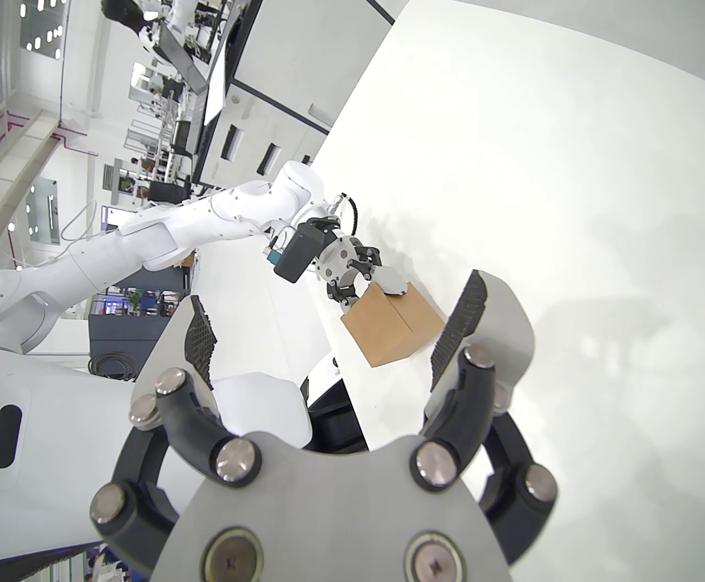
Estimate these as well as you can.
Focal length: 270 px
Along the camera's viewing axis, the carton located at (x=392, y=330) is 319 millimeters out.
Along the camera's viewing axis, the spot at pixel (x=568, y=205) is 275 millimeters out.
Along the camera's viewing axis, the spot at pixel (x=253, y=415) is 488 millimeters out.
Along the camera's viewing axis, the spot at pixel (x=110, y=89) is 4310 millimeters out.
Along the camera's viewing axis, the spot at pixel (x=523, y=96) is 322 millimeters out.
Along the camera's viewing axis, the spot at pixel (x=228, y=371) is 2830 millimeters out.
